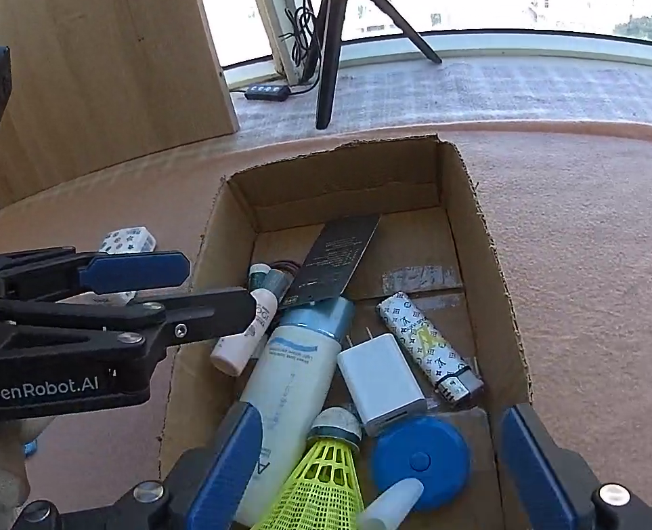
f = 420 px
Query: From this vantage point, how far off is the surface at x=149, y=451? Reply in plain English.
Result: It's about 9.9 inches away.
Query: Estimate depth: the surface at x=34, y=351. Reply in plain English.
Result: That's 3.5 inches.
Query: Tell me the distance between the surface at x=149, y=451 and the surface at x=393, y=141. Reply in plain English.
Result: roughly 10.8 inches
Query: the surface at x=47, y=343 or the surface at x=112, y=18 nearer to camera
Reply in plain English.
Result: It's the surface at x=47, y=343.
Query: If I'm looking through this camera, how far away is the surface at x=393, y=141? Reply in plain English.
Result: Estimated at 11.0 inches.
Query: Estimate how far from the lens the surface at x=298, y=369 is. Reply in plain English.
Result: It's 8.8 inches away.
